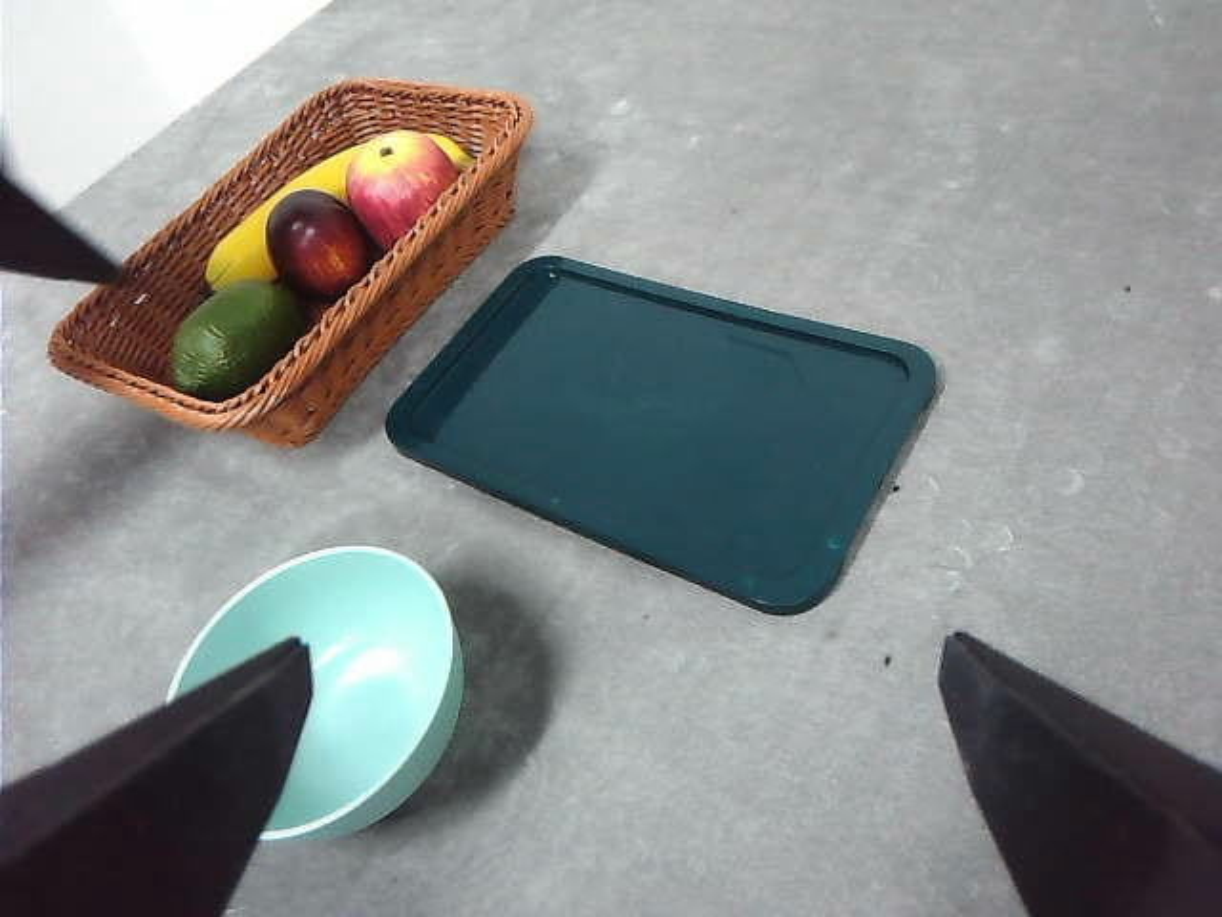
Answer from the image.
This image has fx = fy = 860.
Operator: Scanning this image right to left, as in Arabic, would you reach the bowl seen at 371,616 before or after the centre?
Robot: after
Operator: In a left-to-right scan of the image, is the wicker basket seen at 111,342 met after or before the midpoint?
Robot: before
